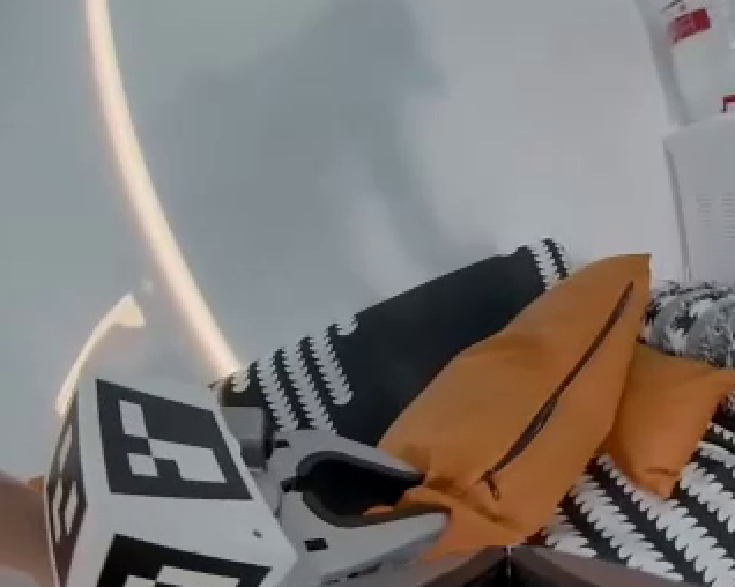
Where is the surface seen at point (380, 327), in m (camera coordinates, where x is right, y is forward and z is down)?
(0.024, 0.727, 0.067)

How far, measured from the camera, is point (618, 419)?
31.3 centimetres

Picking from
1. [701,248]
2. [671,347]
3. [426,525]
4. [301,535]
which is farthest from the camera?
[701,248]

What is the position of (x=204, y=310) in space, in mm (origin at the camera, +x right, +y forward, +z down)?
(-356, 804, 28)

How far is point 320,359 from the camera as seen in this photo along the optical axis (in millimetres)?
737

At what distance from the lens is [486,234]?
2.479ft

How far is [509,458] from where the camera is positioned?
21.3 cm

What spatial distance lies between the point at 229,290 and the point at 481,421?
2.221ft

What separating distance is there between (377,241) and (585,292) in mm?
476

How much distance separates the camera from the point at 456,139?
735 millimetres

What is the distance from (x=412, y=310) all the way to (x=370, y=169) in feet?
0.998

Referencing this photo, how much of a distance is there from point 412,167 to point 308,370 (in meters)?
0.467

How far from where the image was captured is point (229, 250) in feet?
2.573

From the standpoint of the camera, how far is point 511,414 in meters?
0.243

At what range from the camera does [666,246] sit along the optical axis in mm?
730

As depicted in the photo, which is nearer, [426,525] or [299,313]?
[426,525]

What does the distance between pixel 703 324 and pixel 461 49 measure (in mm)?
739

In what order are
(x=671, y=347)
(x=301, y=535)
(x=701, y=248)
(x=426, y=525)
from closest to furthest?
1. (x=301, y=535)
2. (x=426, y=525)
3. (x=671, y=347)
4. (x=701, y=248)

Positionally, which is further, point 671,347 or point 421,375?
point 421,375

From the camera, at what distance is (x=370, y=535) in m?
0.149

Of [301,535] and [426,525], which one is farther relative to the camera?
[426,525]

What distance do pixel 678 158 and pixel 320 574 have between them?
1.076 m

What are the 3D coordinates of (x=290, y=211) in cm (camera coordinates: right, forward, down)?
(-16.1, 76.9, -16.7)
